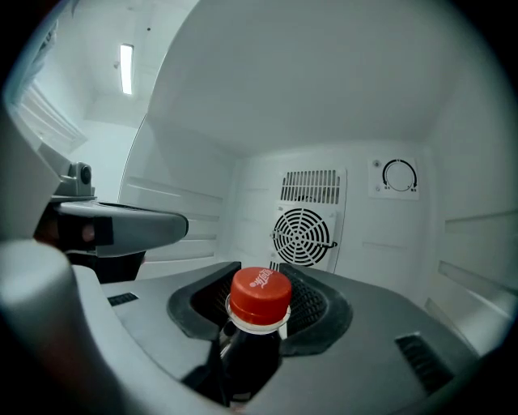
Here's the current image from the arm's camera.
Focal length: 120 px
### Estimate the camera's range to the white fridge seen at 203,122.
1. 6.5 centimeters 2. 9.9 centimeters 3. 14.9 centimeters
3

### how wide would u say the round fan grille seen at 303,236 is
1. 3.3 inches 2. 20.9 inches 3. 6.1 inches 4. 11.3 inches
1

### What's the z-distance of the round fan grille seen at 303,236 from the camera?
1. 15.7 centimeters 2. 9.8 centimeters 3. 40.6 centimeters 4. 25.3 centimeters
1

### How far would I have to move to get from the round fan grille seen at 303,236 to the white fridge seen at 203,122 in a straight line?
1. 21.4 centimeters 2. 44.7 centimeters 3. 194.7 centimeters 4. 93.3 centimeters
1

